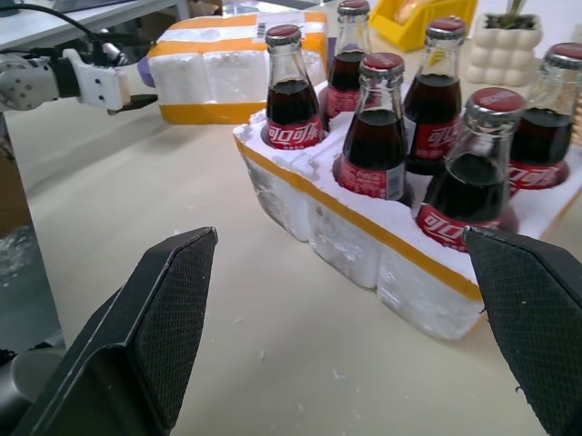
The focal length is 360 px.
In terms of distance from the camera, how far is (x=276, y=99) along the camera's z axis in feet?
0.952

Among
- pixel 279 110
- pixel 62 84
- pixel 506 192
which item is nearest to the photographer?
pixel 506 192

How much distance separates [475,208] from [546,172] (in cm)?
8.6

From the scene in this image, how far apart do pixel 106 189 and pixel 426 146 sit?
0.373m

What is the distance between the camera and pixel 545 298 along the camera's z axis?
69mm

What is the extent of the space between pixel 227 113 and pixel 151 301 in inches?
19.01

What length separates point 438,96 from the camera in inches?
10.85

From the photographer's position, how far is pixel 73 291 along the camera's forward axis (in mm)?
342

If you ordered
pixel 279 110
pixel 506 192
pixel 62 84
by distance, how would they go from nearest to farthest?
1. pixel 506 192
2. pixel 279 110
3. pixel 62 84

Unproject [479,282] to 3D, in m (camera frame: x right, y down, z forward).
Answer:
(0.052, 0.017, 0.096)

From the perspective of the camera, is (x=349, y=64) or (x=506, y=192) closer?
(x=506, y=192)

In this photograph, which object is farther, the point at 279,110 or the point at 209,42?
the point at 209,42

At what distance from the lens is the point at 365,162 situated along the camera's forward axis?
0.812ft

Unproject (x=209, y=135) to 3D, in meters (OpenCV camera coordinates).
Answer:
(-0.113, -0.120, 0.526)

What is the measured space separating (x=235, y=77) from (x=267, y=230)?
232 millimetres

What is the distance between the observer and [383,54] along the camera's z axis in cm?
22.5

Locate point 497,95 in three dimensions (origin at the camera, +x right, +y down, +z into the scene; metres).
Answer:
(0.108, -0.063, 0.183)

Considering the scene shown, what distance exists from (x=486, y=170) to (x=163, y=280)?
0.188 m

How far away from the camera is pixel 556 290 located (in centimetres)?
6.6

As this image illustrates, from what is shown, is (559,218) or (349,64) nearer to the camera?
(559,218)

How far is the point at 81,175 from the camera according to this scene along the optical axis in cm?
47.1

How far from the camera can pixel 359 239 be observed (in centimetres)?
26.3

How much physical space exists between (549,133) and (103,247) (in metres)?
0.404
